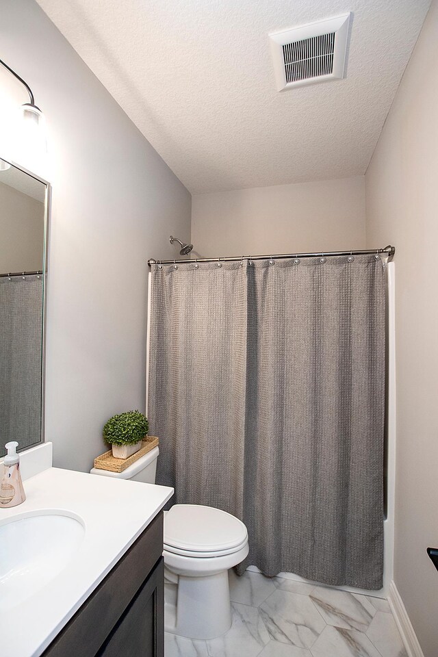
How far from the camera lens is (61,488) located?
1107 millimetres

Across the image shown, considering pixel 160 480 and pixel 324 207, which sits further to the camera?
pixel 324 207

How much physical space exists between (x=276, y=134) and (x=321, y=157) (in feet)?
1.41

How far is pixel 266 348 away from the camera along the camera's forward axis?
1922 mm

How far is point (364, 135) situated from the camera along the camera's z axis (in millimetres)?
2049

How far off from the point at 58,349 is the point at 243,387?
3.19 ft

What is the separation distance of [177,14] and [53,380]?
1.47 metres

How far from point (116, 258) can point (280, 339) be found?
3.20 ft

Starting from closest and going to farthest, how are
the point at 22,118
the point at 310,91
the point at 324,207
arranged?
the point at 22,118, the point at 310,91, the point at 324,207

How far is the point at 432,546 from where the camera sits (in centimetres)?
121

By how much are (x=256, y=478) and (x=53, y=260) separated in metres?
1.53

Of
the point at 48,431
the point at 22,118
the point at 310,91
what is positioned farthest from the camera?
the point at 310,91

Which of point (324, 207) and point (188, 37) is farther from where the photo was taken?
point (324, 207)

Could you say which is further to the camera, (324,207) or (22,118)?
(324,207)

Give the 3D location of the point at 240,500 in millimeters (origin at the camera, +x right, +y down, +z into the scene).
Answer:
(119, 949, 1904)

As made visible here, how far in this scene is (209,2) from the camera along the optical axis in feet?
4.11

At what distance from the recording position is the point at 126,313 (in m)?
1.91

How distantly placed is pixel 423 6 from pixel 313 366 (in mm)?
1516

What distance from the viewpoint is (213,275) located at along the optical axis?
201 centimetres

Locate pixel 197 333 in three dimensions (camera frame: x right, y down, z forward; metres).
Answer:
(-0.13, 0.03, 2.03)

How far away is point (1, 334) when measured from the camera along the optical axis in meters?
1.13

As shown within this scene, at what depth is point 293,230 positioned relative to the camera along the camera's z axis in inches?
107

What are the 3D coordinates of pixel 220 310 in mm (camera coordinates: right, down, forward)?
(6, -105, 1997)
